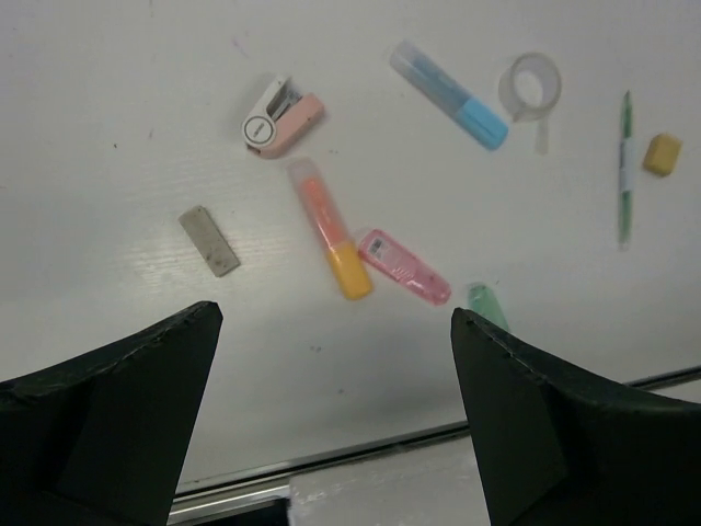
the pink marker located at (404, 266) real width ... 2.7 cm
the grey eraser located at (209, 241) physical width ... 2.2 cm
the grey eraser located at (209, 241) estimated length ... 5.5 cm
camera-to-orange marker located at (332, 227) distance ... 33.5 cm
